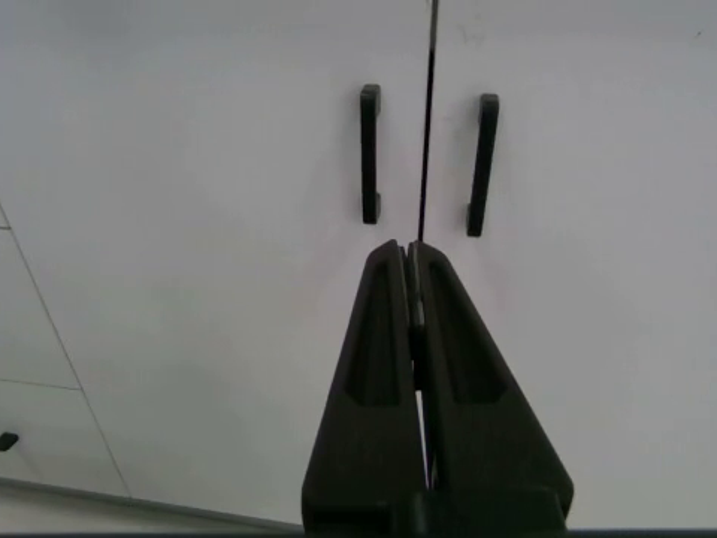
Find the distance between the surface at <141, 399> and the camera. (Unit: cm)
57.4

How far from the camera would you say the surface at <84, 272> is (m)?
0.484

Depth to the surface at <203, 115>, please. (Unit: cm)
37.6

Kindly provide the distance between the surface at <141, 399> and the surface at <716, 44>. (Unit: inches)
24.5

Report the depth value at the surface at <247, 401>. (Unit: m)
0.544

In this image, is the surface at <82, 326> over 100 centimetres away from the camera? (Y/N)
N.

